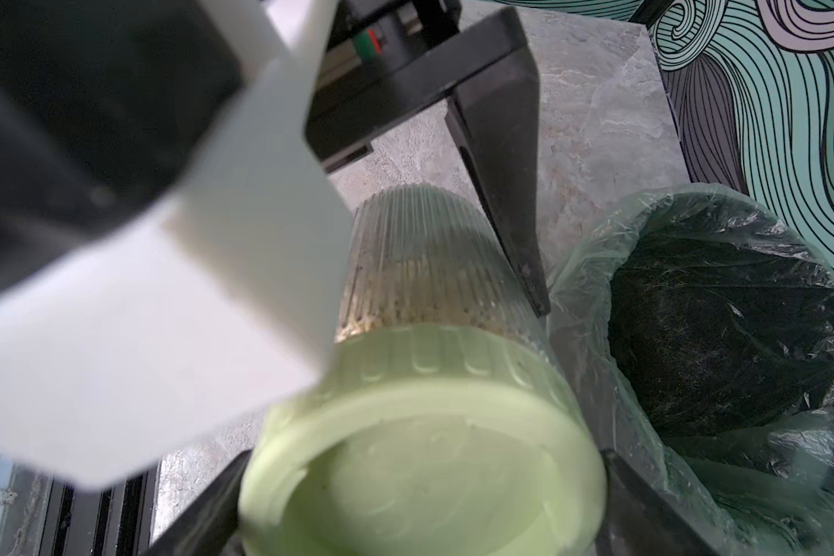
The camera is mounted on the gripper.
- What distance is the pale yellow-green lid from the camera at? Reply in plain English.
- Its depth is about 8.9 cm.
